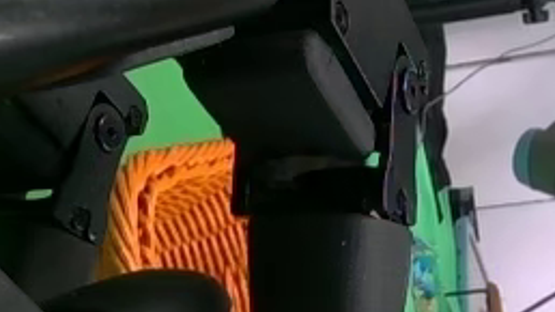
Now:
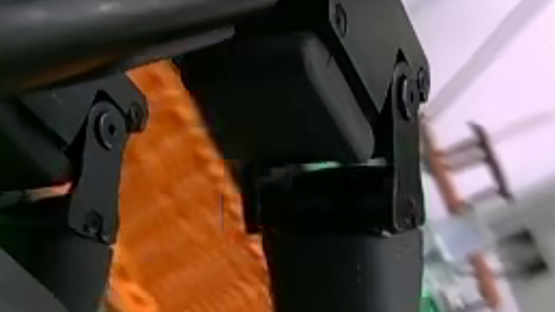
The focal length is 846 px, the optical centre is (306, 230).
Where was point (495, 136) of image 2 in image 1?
out of view
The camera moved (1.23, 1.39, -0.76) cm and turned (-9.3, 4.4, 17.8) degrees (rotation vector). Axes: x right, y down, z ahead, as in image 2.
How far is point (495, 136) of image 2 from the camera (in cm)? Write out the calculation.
In image 1: out of view, so can't triangulate
Depth ≈ 195.8 cm
